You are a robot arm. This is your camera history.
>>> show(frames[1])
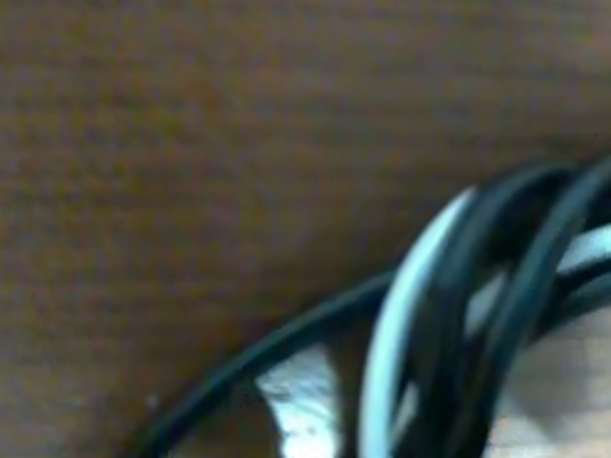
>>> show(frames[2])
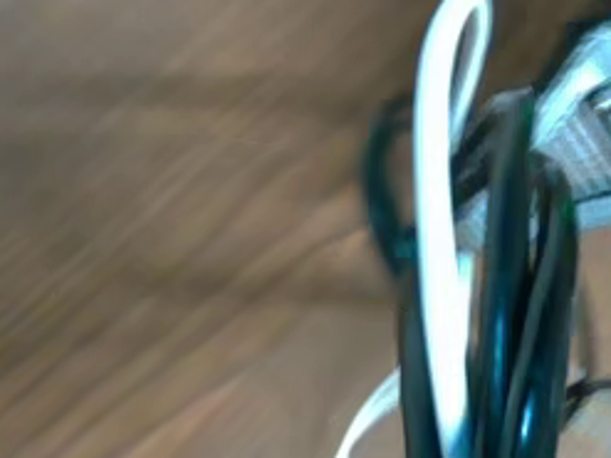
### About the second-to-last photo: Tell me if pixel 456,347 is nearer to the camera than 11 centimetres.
Yes

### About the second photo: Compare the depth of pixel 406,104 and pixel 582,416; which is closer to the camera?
Pixel 582,416

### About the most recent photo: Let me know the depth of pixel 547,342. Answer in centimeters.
9 centimetres

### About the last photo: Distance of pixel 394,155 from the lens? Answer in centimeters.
40 centimetres

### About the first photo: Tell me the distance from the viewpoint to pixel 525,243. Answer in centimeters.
9 centimetres

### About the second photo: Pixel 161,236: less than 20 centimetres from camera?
No

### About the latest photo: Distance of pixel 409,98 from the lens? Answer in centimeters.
41 centimetres

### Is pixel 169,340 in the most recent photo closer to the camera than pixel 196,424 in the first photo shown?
No

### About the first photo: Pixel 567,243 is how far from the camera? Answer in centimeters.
9 centimetres

